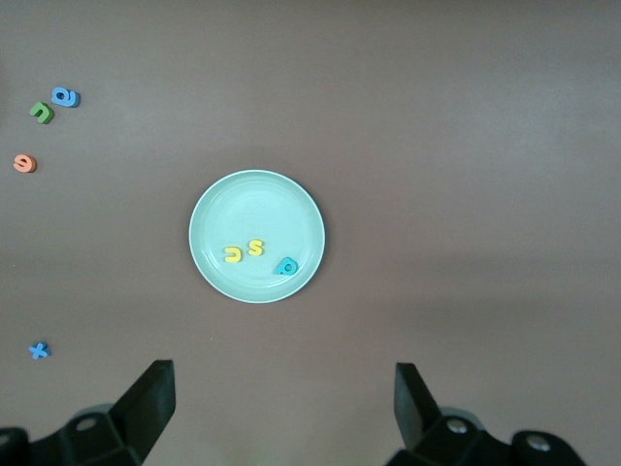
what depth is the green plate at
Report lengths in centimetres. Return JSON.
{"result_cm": 56.1}
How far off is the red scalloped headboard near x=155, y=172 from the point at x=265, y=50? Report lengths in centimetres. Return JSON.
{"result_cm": null}
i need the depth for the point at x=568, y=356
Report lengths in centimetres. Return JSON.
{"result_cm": 60.9}
